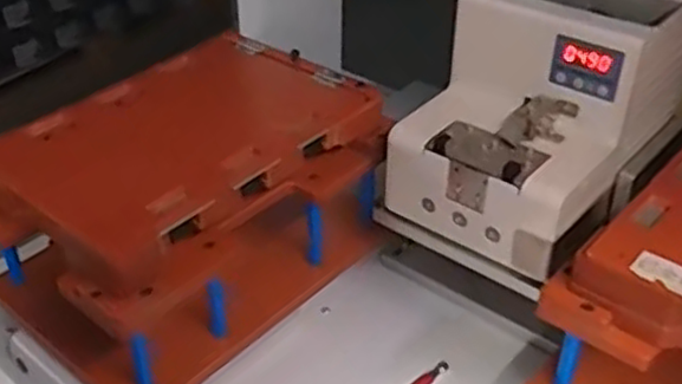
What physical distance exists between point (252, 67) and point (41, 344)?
0.267 m

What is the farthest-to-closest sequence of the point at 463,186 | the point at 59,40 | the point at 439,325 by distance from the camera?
the point at 59,40
the point at 439,325
the point at 463,186

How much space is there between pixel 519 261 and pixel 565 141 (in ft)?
0.278

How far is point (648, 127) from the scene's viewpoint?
56.3 cm

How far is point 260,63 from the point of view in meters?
0.632

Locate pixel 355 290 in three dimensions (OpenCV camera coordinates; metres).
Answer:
(0.011, 0.082, 0.669)

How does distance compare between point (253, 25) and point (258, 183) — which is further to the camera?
point (253, 25)

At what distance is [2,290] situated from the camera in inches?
23.49

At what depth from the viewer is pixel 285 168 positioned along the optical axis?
530mm

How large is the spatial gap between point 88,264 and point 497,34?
0.307m

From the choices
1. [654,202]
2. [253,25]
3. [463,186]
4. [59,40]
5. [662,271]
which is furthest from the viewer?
[59,40]

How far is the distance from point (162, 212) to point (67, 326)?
6.80 inches

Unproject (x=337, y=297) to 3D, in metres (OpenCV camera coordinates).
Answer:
(-0.003, 0.087, 0.656)

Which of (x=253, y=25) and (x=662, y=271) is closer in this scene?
(x=662, y=271)

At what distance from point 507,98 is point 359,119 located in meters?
0.103

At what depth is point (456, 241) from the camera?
0.554 metres

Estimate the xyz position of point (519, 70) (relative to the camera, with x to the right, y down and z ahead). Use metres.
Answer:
(0.120, -0.082, 0.547)

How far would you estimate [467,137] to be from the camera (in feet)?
1.747

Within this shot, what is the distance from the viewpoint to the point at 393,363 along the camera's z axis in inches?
23.36

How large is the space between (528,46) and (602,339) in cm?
19.9

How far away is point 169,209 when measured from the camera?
0.467m

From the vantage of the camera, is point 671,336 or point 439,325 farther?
point 439,325

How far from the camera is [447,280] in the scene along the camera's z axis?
0.674m
